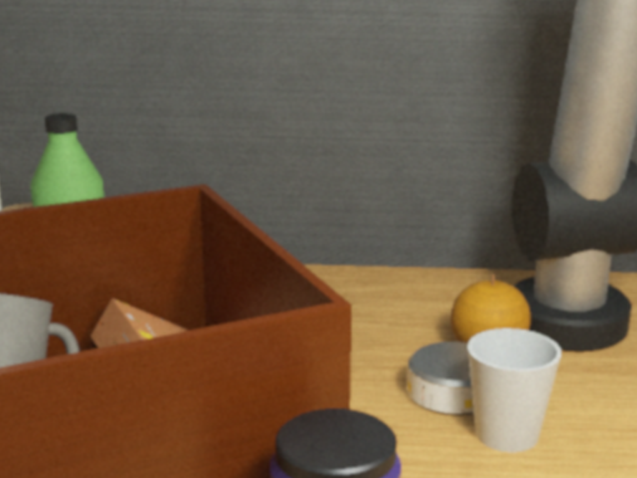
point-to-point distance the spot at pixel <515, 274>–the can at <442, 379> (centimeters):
34.5
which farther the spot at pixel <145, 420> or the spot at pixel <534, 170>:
spot at pixel <534, 170>
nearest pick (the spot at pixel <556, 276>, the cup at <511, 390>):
cup at <511, 390>
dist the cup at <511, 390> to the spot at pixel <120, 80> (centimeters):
65.1
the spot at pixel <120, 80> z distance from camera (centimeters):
126.1
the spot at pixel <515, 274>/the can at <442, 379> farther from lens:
spot at pixel <515, 274>
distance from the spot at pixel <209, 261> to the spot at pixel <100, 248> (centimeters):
10.0
